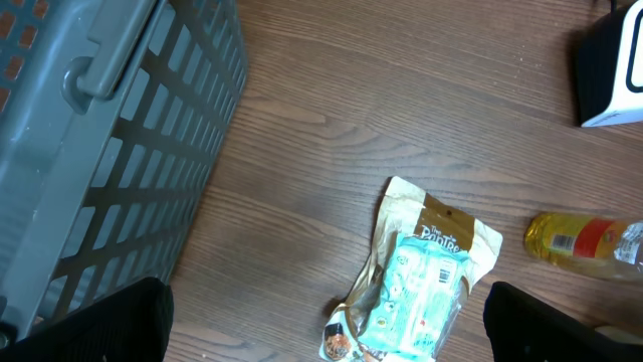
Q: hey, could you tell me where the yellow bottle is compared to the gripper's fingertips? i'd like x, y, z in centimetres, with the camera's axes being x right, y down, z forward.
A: 25.7, 2.7, 21.6
